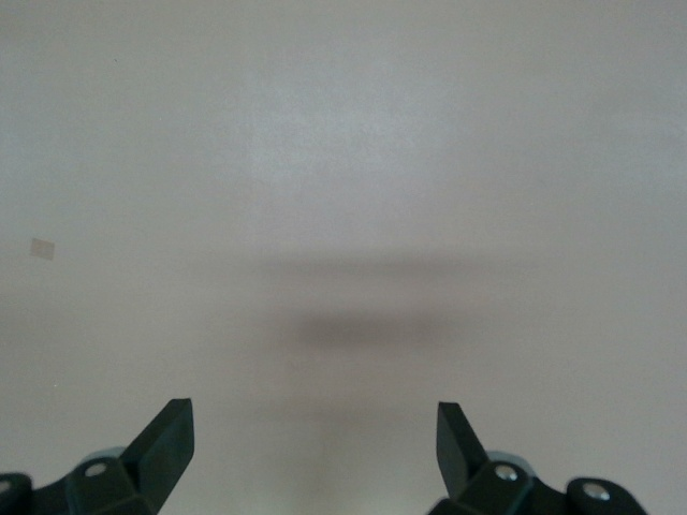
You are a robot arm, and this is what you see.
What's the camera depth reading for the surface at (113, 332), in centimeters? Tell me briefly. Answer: Roughly 56.2 cm from the viewpoint.
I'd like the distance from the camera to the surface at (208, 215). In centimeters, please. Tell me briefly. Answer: Close to 53.6 cm.
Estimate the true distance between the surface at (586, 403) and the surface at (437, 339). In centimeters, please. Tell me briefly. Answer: About 23.4 cm.
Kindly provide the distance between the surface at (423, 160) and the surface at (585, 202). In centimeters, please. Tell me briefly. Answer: ~21.8 cm
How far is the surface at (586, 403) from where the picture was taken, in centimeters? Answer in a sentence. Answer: The surface at (586, 403) sits about 57.8 cm away.
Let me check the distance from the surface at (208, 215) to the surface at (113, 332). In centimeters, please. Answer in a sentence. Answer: The distance is about 21.1 cm.
